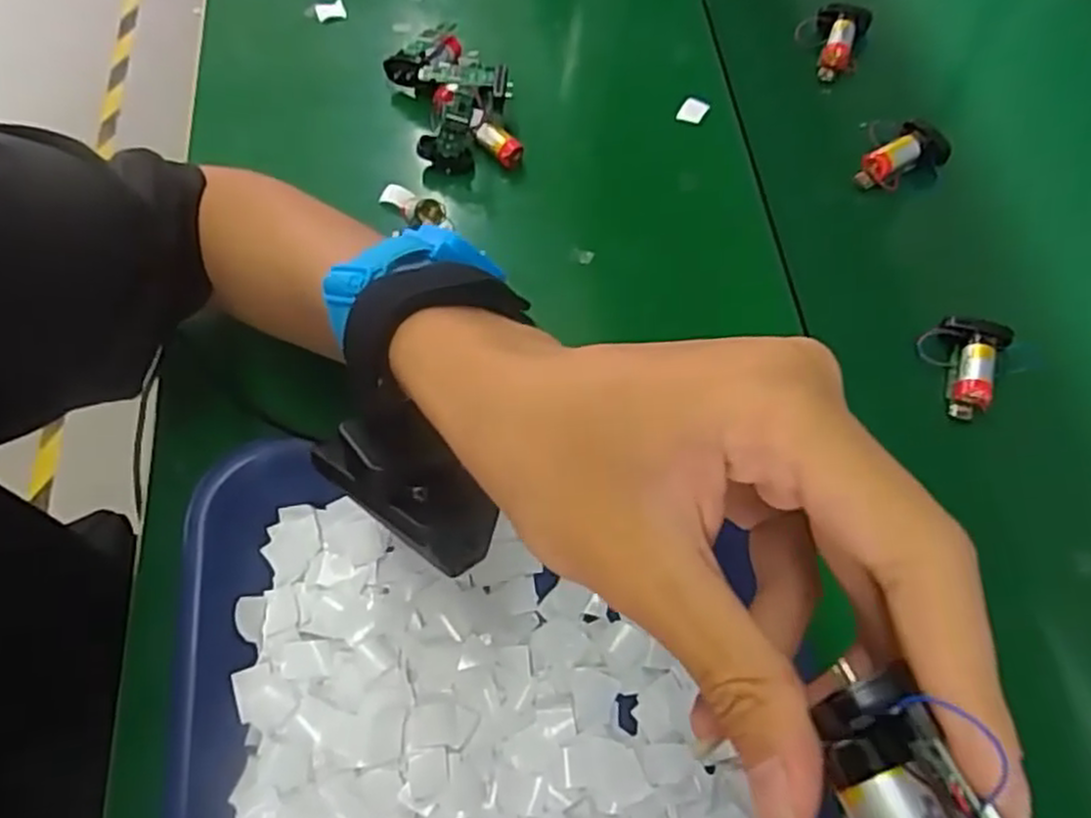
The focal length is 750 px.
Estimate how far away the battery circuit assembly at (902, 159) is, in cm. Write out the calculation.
Edges: (863, 190), (938, 130)
Real size ≈ 5.7 cm
Size in the image = √((938 - 863)² + (190 - 130)²) = 96 px
Depth = focal length · real size / size in the image = 750 · 5.7 / 96 = 44.5 cm
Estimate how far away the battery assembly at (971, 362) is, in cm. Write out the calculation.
Edges: (964, 317), (964, 422)
Real size ≈ 5.3 cm
Size in the image = 422 - 317 = 105 px
Depth = focal length · real size / size in the image = 750 · 5.3 / 105 = 37.9 cm
